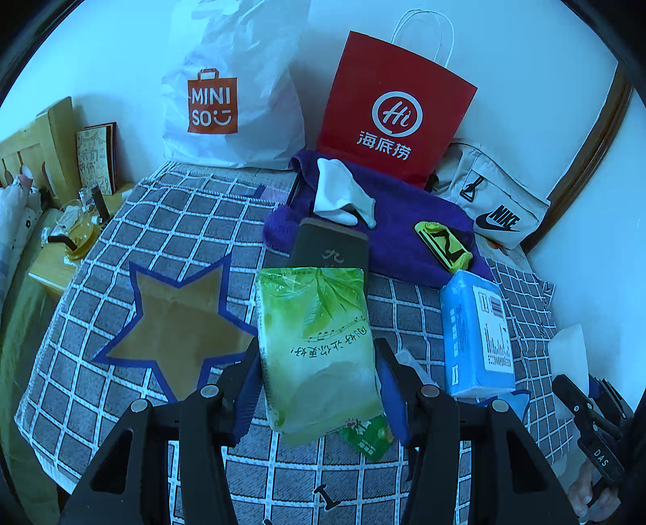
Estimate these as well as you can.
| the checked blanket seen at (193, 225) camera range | 29.4 centimeters. |
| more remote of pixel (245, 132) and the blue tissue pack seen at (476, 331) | Pixel (245, 132). |
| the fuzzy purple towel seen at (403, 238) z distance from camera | 37.9 centimeters. |
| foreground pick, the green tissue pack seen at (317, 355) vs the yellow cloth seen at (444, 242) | The green tissue pack. |
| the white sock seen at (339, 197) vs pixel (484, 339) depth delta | 10.0 centimeters. |
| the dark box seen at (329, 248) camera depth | 24.5 centimeters. |
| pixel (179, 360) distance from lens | 20.1 centimeters. |
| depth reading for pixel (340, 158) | 41.5 centimeters. |
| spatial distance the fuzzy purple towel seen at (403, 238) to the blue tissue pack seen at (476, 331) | 19.2 centimeters. |
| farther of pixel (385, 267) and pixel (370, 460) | Pixel (385, 267). |
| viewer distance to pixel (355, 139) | 38.1 centimeters. |
